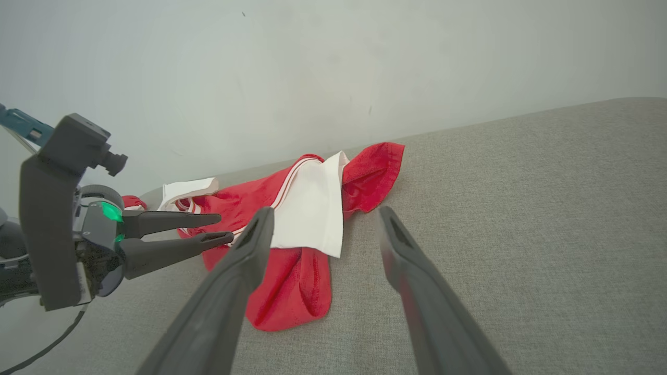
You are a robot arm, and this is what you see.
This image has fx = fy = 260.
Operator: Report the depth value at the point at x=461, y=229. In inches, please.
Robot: The point at x=461, y=229 sits about 9.2 inches away.
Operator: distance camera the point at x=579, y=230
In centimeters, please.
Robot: Depth: 19.8 centimeters.
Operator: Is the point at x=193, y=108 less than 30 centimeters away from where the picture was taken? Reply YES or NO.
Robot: NO.
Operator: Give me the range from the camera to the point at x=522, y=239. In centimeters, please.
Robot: It's 20.8 centimeters away.
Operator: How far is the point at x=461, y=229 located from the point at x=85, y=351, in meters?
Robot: The distance is about 0.429 meters.
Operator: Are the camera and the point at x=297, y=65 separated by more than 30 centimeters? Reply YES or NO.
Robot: YES.
